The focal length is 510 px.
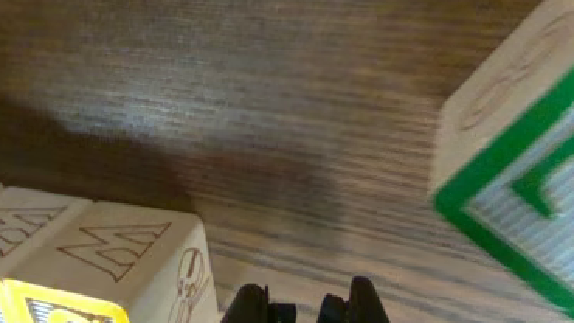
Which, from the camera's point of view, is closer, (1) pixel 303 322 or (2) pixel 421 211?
(2) pixel 421 211

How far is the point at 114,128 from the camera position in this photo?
0.114 meters

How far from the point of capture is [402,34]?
0.275 ft

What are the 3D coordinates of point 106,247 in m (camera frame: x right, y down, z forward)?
(-0.039, 0.018, 0.109)

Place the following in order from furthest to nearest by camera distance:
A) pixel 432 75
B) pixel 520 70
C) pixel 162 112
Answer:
pixel 162 112
pixel 432 75
pixel 520 70

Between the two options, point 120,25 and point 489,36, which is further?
point 120,25

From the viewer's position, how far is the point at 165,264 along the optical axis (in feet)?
0.339

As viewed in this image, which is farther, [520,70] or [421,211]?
[421,211]

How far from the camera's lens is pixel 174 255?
107 millimetres

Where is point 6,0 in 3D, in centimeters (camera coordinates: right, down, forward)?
(-6.2, -3.6, 10.7)

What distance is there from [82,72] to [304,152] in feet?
0.173

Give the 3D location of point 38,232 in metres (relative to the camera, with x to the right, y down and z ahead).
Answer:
(-0.057, 0.016, 0.115)

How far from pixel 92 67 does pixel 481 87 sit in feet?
0.262

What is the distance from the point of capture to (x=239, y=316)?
7.4 cm

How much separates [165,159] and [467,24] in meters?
0.069

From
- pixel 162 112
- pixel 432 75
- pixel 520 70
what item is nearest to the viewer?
pixel 520 70

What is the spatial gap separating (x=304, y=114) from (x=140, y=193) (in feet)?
0.159

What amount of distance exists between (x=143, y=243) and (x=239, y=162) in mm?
27

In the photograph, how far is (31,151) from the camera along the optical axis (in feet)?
0.416

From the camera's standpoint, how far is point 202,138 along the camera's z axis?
10.7 cm

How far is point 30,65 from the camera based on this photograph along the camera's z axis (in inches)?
4.48

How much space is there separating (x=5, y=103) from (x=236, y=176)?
2.48 inches

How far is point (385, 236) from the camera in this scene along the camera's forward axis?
0.104 metres
